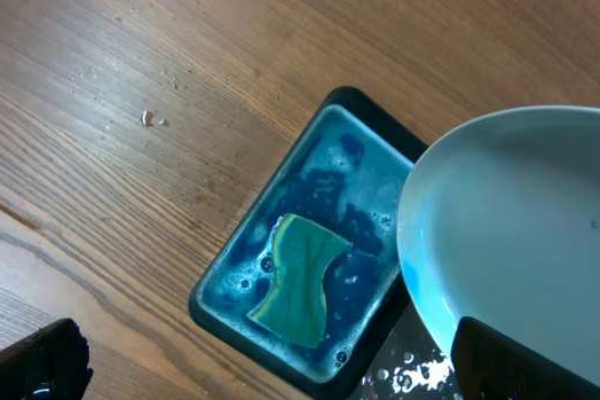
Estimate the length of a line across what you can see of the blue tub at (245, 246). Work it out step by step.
Physical size ≈ 29.3 cm
Edge pixels: (257, 362), (415, 137)
Size in the image = √((415 − 257)² + (362 − 137)²) = 275 px
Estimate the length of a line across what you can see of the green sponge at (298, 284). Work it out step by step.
Physical size ≈ 12.1 cm
Edge pixels: (281, 337), (318, 224)
Size in the image = √((318 − 281)² + (337 − 224)²) = 119 px
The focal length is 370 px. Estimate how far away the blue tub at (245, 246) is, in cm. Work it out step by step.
Depth = focal length × physical size ÷ size in the image = 370 × 29.3 ÷ 275 = 39.4 cm
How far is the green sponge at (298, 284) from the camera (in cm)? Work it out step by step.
Depth = focal length × physical size ÷ size in the image = 370 × 12.1 ÷ 119 = 37.6 cm
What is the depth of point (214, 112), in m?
0.376
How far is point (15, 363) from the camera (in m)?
0.071
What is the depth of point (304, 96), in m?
0.393
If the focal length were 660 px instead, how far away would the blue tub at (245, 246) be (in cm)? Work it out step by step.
Depth = focal length × physical size ÷ size in the image = 660 × 29.3 ÷ 275 = 70.3 cm
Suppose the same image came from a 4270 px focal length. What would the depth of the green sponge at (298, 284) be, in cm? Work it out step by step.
Depth = focal length × physical size ÷ size in the image = 4270 × 12.1 ÷ 119 = 434.2 cm
